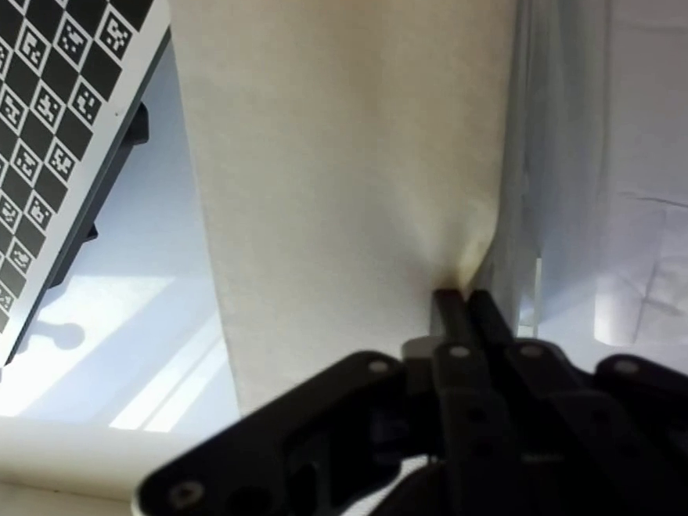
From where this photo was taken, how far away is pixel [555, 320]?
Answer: The depth is 14.3 in.
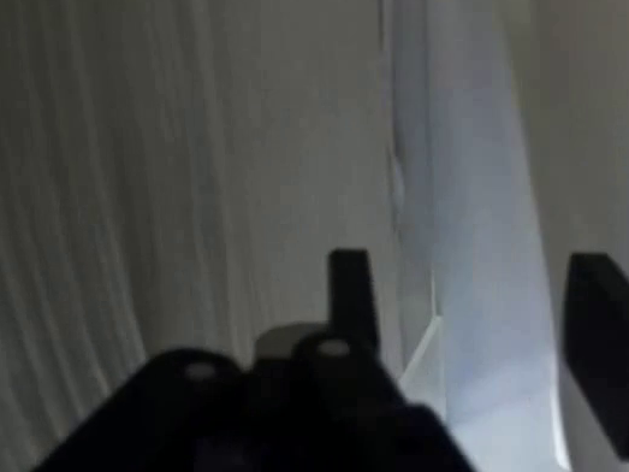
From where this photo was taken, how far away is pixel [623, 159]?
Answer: The depth is 9.6 in.
